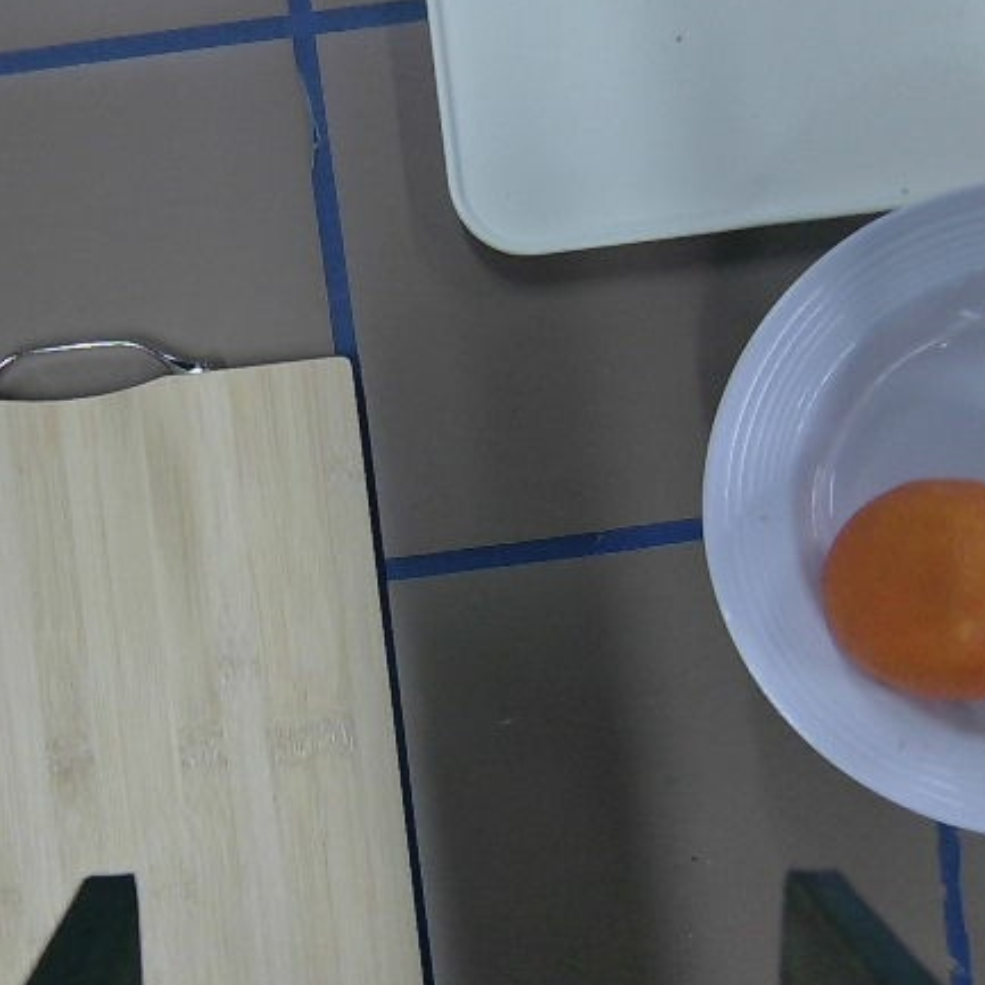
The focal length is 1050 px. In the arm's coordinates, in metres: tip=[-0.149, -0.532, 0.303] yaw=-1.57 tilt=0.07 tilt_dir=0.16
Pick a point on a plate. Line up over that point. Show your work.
Plate: at (926, 353)
Spot straight below the gripper: (406, 623)
Error right in the picture ~ 0.217 m
Error up in the picture ~ 0.115 m
Picture right, in the arm's axes = (cos(yaw), sin(yaw)) = (cos(-1.57), sin(-1.57)) = (0.001, -1.000)
Picture up, in the arm's axes = (-sin(yaw), cos(yaw)) = (1.000, 0.001)
Move = error right * picture right + error up * picture up = 0.217 * (0.001, -1.000) + 0.115 * (1.000, 0.001) = (0.115, -0.217) m
New position = tip + move = (-0.149, -0.532) + (0.115, -0.217) = (-0.034, -0.749) m
Distance to move = sqrt(0.115**2 + (-0.217)**2) = 0.246 m
Lined up before moving (within 0.02 m)? 0.246 >= 0.02, so no
